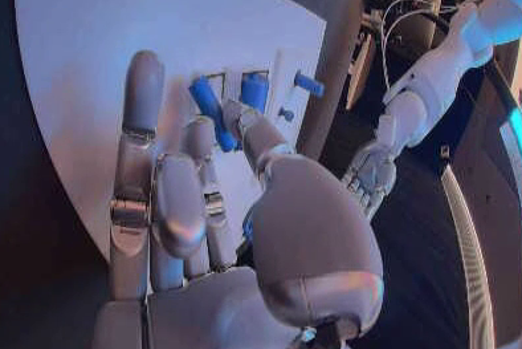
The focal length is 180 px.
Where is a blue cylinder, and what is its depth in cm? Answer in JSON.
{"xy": [255, 88], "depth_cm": 15.1}
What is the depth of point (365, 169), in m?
0.338
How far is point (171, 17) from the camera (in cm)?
9.9
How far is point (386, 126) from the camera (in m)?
0.275
